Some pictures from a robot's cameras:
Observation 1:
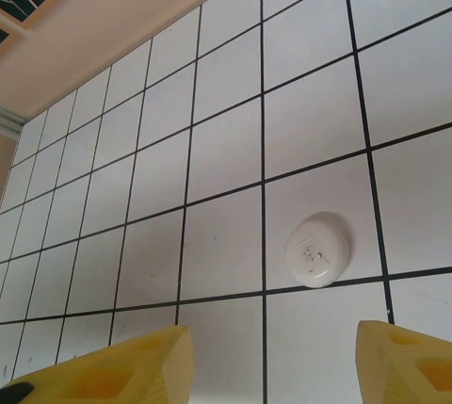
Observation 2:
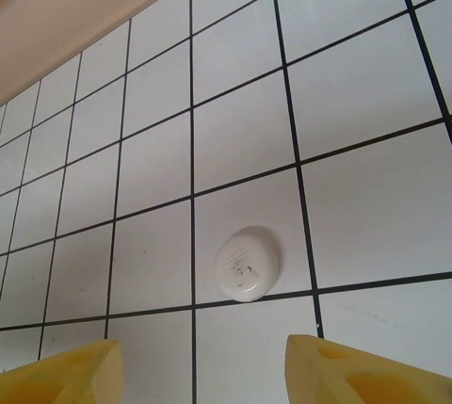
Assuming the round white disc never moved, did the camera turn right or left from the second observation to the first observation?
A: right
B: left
B: left

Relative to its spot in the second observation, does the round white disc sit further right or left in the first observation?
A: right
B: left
A: right

